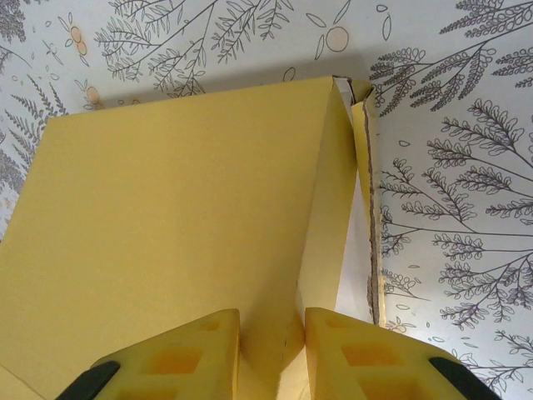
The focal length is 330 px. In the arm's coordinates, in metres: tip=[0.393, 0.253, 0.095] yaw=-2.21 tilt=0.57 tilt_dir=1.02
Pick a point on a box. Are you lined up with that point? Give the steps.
Box: pixel (167, 217)
Going straight down, the gripper lands at: (273, 323)
Gap right in the image ≈ -0.057 m
Gap up in the image ≈ 0.011 m
Image right, in the arm's axes = (cos(yaw), sin(yaw)) = (cos(-2.21), sin(-2.21)) = (-0.597, -0.803)
Image up, in the arm's axes = (-sin(yaw), cos(yaw)) = (0.803, -0.597)
Move = gap right × image right + gap up × image up = -0.057 × (-0.597, -0.803) + 0.011 × (0.803, -0.597) = (0.043, 0.039) m
Target = tip + move = (0.393, 0.253) + (0.043, 0.039) = (0.436, 0.292) m
Length of the move = √(0.043² + 0.039²) = 0.058 m
Lined up (within 0.02 m)? 0.058 ≥ 0.02, so no
